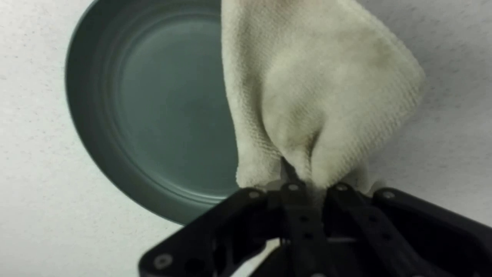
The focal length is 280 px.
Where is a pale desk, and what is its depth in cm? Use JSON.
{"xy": [34, 219], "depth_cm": 42.3}
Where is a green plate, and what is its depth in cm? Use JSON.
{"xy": [173, 96], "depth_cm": 27.9}
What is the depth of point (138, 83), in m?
0.279
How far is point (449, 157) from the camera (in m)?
0.260
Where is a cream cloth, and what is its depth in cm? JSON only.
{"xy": [327, 77], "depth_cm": 15.1}
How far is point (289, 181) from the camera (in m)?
0.140
